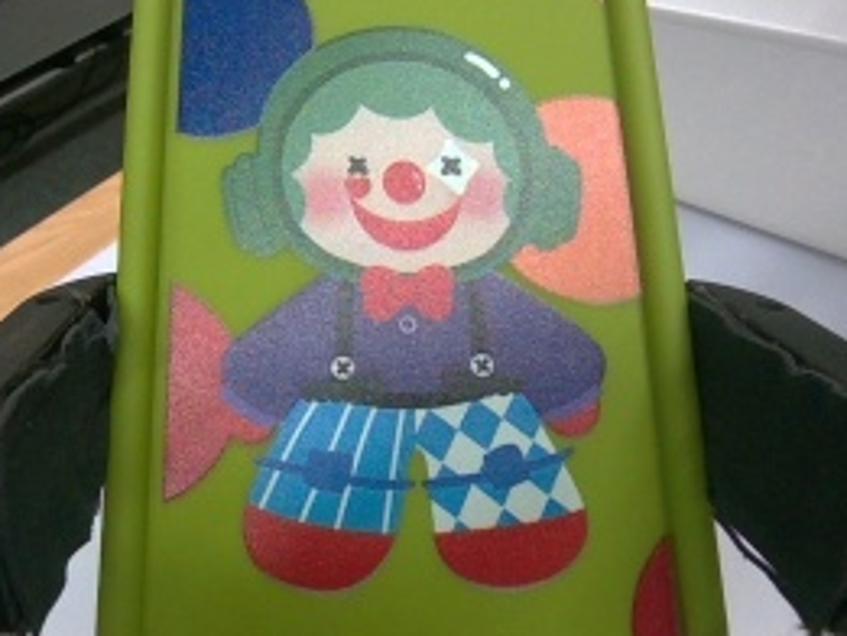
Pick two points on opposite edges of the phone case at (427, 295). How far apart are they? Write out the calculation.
Actual span: about 6.9 cm
Endpoints: (121, 295), (683, 295)
Span in the image = 683 - 121 = 562 px
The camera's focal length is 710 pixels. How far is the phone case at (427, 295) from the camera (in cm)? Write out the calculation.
Depth = focal length * actual span / span in the image = 710 * 6.9 / 562 = 8.7 cm
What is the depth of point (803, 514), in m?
0.07
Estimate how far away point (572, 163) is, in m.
0.09
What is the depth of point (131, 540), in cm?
7.9
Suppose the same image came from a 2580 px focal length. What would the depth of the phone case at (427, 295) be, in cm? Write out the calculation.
Depth = focal length * actual span / span in the image = 2580 * 6.9 / 562 = 31.7 cm
